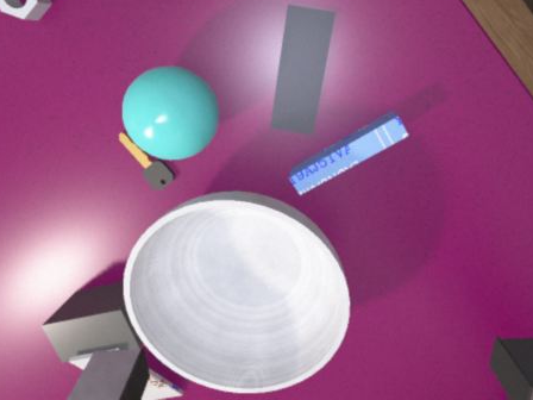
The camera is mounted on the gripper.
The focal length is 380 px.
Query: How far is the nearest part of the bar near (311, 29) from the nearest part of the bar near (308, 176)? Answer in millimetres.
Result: 13 mm.
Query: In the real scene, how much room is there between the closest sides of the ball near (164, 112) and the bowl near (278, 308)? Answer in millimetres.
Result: 26 mm.
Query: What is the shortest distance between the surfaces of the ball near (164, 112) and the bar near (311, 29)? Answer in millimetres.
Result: 35 mm.
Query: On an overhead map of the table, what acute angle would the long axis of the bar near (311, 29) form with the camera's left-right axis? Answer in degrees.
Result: 82 deg.
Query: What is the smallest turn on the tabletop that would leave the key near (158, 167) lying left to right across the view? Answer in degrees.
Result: 51 deg.
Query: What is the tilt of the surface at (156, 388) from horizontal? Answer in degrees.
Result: 26 deg.
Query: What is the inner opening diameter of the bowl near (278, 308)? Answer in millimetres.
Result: 140 mm.
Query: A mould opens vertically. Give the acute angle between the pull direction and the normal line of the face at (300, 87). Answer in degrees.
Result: 0 deg.
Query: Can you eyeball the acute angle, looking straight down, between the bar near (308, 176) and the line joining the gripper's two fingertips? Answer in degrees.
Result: 31 deg.
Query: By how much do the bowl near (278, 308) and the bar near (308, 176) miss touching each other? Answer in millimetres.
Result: 10 mm.
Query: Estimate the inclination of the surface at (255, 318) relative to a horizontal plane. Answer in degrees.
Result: 37 deg.
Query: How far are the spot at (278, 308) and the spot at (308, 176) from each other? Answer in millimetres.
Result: 120 mm.
